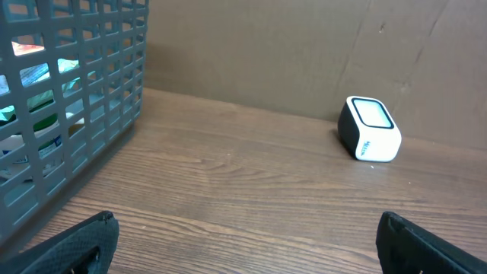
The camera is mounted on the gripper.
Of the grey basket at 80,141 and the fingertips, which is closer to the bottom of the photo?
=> the fingertips
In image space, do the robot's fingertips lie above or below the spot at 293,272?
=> above
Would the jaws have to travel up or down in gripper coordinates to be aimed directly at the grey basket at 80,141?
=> down
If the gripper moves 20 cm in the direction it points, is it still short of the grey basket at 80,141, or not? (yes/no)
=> no
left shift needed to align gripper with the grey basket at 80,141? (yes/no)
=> yes
